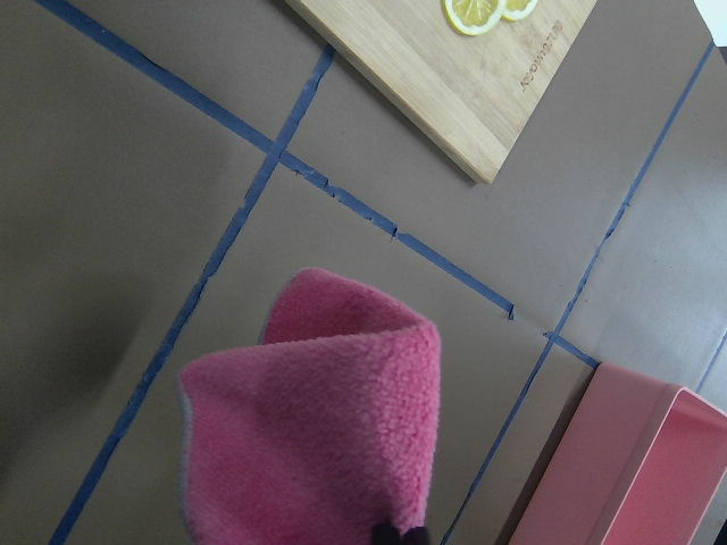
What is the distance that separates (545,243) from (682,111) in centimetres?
25.4

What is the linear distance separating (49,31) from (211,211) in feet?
0.453

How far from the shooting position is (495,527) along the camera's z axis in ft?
2.114

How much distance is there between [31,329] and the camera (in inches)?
12.97

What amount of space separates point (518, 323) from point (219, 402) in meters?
0.427

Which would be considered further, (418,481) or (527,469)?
(527,469)

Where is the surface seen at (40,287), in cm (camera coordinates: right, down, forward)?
(-20.0, 0.8, 32.7)

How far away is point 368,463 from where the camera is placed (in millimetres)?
154

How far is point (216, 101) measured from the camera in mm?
351

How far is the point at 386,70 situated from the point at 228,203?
0.501ft

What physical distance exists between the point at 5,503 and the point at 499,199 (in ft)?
1.505

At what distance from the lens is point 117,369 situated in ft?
1.191

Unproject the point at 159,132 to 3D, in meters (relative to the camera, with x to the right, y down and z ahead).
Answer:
(-0.131, -0.092, 0.338)

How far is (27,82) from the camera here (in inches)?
11.66

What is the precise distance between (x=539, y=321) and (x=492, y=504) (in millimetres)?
229

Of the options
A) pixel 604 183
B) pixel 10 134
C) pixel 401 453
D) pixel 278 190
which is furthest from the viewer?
pixel 604 183

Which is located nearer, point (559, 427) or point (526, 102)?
point (526, 102)

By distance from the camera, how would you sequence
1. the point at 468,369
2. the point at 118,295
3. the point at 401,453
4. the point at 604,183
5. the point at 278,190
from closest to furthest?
the point at 401,453 < the point at 118,295 < the point at 278,190 < the point at 468,369 < the point at 604,183

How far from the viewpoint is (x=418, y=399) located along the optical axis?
0.519ft

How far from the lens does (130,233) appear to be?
0.345 m

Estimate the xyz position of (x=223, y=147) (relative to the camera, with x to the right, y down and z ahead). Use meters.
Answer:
(-0.096, -0.088, 0.361)

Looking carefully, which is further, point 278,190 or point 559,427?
point 559,427

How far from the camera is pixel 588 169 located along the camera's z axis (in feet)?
1.847
